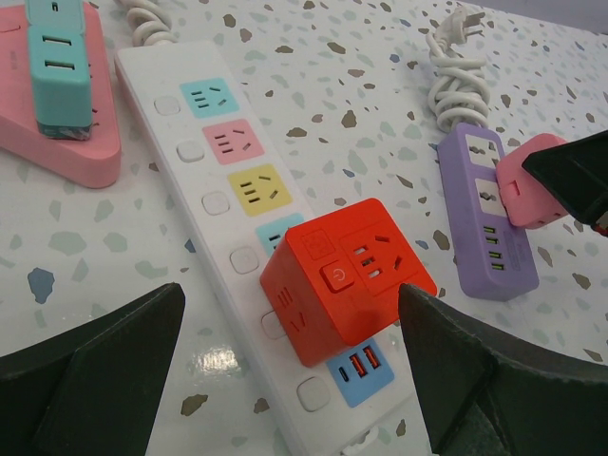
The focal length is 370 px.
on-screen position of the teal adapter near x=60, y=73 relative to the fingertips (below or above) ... Above
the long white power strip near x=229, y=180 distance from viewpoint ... 24 centimetres
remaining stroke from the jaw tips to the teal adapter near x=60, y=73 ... 10 centimetres
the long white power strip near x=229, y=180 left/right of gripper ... Left
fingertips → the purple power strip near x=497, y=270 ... 19 centimetres
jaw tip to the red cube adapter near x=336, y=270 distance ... 3 centimetres
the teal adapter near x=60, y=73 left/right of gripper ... Left
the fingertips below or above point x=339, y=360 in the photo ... Above
